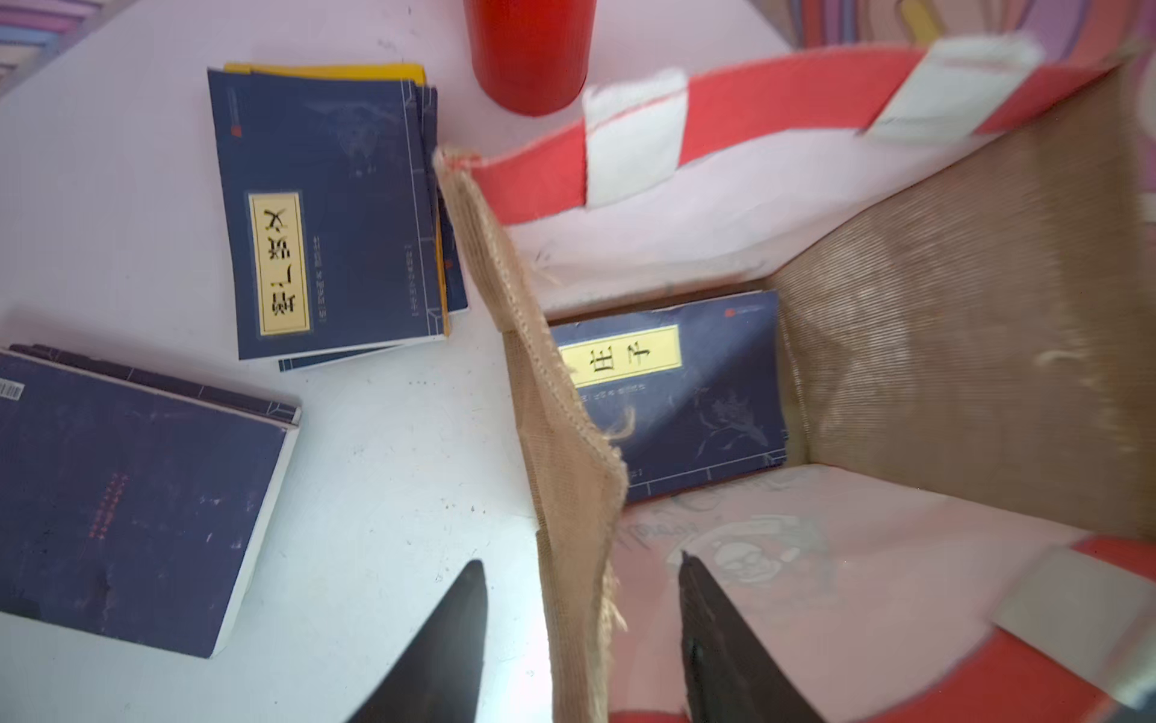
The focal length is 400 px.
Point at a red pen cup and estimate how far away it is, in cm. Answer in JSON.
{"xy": [527, 36], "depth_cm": 29.5}
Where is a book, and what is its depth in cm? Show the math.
Pixel: (672, 372)
Edge pixels: (663, 308), (693, 487)
Span in pixels = √((693 - 663)² + (487 - 308)²) = 181 px
True span ≈ 13.8 cm
Depth = focal length · true span / span in pixels = 400 · 13.8 / 181 = 30.5 cm
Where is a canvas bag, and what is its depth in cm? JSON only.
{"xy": [969, 350], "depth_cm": 21.0}
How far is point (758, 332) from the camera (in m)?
0.33
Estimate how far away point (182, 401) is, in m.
0.28
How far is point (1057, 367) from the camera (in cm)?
17.2
